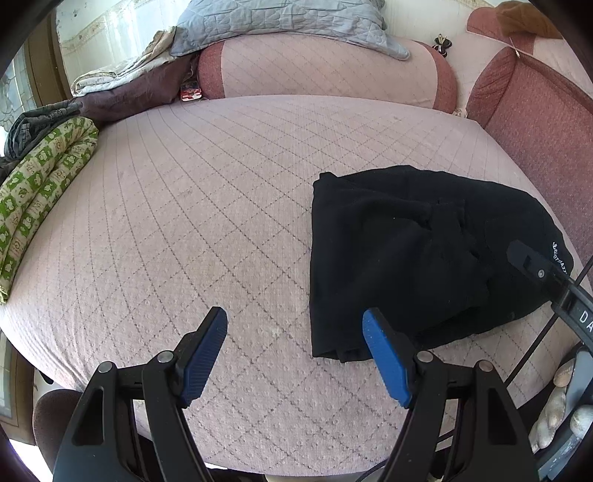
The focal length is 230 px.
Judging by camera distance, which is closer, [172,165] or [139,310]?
[139,310]

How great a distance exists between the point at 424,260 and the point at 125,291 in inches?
10.77

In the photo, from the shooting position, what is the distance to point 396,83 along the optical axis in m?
0.48

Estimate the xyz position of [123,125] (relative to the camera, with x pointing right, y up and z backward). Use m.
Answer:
(-0.513, 0.368, -0.460)

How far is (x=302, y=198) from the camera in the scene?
254 millimetres

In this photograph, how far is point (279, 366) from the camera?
150 mm

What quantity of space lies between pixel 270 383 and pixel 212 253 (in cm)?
12.8

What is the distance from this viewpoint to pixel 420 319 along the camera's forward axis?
0.14m

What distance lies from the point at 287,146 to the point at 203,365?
32.1cm

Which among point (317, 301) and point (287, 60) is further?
point (287, 60)

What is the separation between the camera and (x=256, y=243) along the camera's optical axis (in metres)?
0.21

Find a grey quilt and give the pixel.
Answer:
(281, 18)

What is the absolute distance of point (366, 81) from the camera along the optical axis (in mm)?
491

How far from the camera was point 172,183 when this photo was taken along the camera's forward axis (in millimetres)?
278

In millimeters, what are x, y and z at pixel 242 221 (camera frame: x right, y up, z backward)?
(-55, 28, -233)

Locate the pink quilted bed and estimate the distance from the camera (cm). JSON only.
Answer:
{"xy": [208, 207], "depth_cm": 24.7}

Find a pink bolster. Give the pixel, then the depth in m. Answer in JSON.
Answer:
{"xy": [318, 70], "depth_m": 0.483}

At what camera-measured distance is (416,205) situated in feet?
0.64

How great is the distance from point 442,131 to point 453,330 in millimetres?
464

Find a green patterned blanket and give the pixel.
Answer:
[40,185]

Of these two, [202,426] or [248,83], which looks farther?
[248,83]

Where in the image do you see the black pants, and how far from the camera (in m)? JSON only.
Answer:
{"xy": [414, 255], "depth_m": 0.163}
